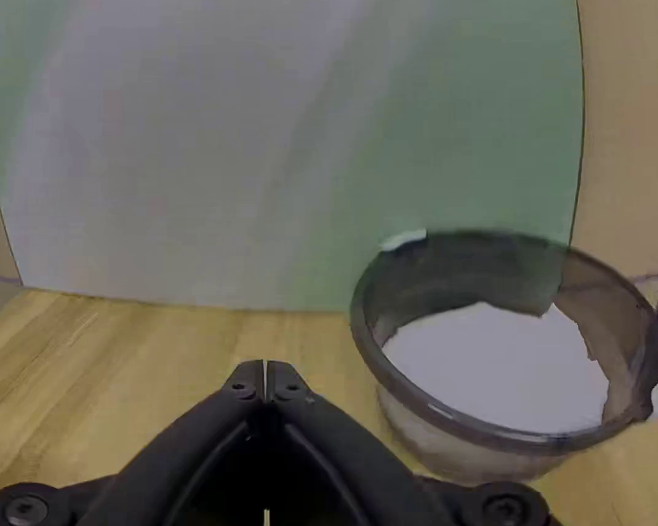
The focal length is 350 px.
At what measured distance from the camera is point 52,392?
1.276ft

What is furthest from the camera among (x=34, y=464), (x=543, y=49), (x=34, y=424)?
(x=543, y=49)

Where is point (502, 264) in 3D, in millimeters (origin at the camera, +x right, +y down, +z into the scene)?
(263, 9, 496)

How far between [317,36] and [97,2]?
0.38 meters

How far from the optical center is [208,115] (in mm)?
454

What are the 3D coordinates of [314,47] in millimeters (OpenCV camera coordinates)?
(-11, -287, 409)

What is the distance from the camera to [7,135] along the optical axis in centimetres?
46.3

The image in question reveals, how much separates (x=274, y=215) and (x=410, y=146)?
22.4cm

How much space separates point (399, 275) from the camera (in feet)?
1.54

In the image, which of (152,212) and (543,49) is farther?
(152,212)

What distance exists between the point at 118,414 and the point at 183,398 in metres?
0.09

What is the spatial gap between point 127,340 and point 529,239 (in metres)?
0.67

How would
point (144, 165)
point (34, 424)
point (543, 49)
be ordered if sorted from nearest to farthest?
point (34, 424)
point (543, 49)
point (144, 165)

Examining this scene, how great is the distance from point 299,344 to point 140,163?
0.39m

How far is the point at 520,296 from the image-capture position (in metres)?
0.50

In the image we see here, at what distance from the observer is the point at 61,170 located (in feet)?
1.62

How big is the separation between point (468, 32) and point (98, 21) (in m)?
0.57

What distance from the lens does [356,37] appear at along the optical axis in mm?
401

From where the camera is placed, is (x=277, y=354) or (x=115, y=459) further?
(x=277, y=354)

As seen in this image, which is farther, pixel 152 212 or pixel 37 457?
pixel 152 212

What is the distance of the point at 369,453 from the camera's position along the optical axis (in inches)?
2.79

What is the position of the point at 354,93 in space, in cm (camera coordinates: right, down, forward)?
(4.1, -22.6, 43.5)

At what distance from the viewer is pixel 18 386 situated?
0.38 metres
